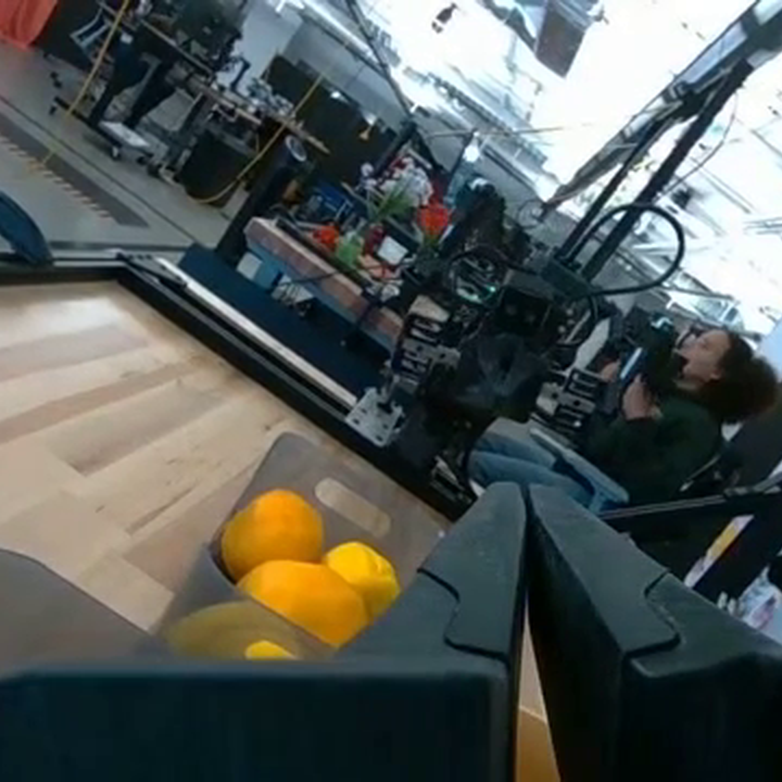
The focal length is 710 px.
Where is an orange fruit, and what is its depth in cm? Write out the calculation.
Location: (274, 531)
Opposite edges: (220, 542), (319, 519)
Size in the image = √((319 − 220)² + (542 − 519)²) = 102 px
True size ≈ 6.1 cm
Depth = focal length × true size / size in the image = 710 × 6.1 / 102 = 42.5 cm
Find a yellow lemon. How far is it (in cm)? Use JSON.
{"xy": [361, 565], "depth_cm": 44.8}
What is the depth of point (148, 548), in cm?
40.7
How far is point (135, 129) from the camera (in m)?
5.270
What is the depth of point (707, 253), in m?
4.870
